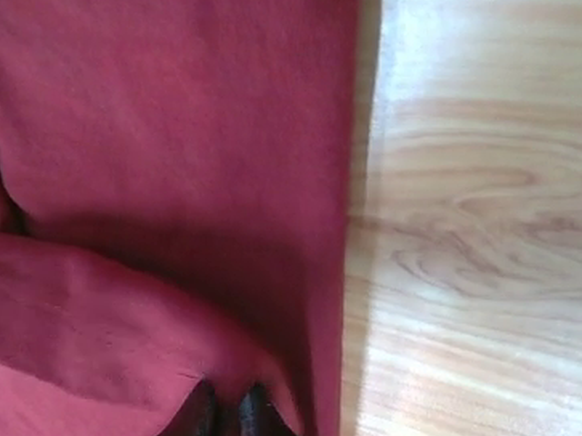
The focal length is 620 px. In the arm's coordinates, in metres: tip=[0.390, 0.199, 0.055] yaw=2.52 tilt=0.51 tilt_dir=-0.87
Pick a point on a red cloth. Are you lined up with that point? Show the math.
Red cloth: at (74, 133)
Going straight down, the gripper lands at: (258, 350)
Error right in the picture ≈ -0.057 m
Error up in the picture ≈ 0.042 m
Picture right, in the arm's axes = (cos(yaw), sin(yaw)) = (cos(2.52), sin(2.52)) = (-0.813, 0.582)
Picture up, in the arm's axes = (-sin(yaw), cos(yaw)) = (-0.582, -0.813)
Move = error right × picture right + error up × picture up = -0.057 × (-0.813, 0.582) + 0.042 × (-0.582, -0.813) = (0.022, -0.067) m
Target = tip + move = (0.390, 0.199) + (0.022, -0.067) = (0.412, 0.132) m
Distance to move = √(0.022² + (-0.067)²) = 0.071 m
Lined up (within 0.02 m)? 0.071 ≥ 0.02, so no
